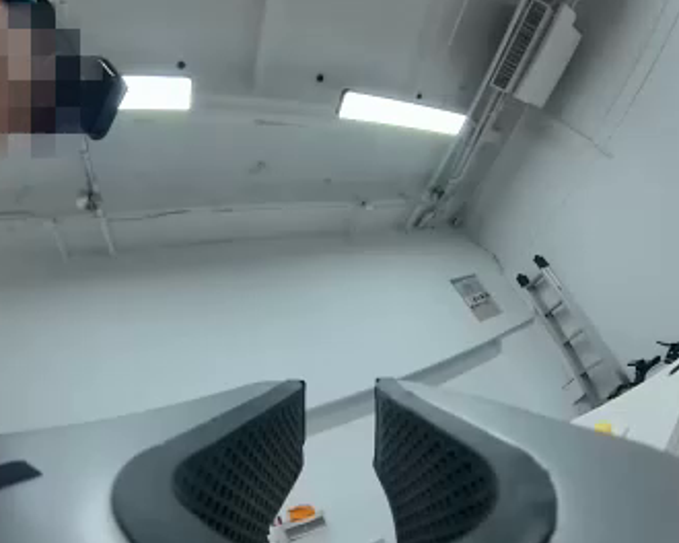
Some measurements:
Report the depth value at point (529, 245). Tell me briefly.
From where the picture was taken, point (529, 245) is about 3.464 metres away.
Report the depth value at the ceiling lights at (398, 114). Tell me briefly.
From where the picture was taken, the ceiling lights at (398, 114) is about 2.209 metres away.
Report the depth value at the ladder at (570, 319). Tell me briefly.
From where the picture was taken, the ladder at (570, 319) is about 3.075 metres away.
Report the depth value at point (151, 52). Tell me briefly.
From where the picture was taken, point (151, 52) is about 1.664 metres away.
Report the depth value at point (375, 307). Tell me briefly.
From where the picture was taken, point (375, 307) is about 2.941 metres away.
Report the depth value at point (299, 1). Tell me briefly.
From where the picture was taken, point (299, 1) is about 1.782 metres away.
